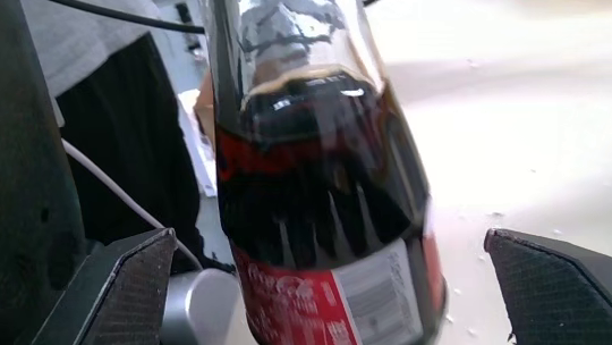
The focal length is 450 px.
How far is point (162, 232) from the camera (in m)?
0.103
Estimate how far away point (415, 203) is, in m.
0.100
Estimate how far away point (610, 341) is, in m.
0.065
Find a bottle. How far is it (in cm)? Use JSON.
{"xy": [343, 234], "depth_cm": 9.7}
